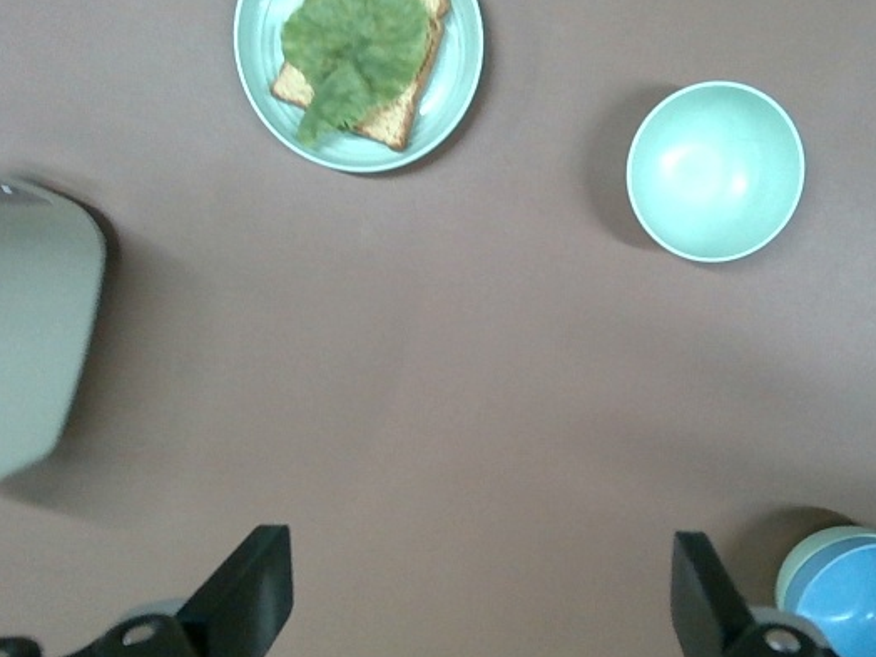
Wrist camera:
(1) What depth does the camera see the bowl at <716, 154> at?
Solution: 52.9 centimeters.
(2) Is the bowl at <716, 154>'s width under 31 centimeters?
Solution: Yep.
